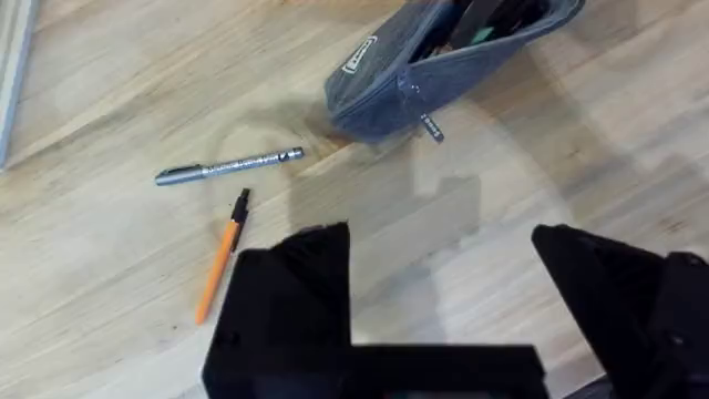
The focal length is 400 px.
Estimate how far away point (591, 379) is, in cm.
44.7
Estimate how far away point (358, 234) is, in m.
0.411
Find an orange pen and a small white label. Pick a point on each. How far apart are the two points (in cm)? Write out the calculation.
Orange pen: at (233, 233), depth ≈ 39.6 cm
Small white label: at (350, 67), depth ≈ 35.0 cm
Offset across the image ≈ 18.7 cm
Depth offset = 39.6 - 35.0 = 4.6 cm
Distance = √(offset across the image² + depth offset²) = √(18.7² + 4.6²) = 19.3 cm
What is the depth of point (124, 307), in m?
0.405
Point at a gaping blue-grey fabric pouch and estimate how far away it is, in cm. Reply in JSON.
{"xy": [388, 89], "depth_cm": 31.1}
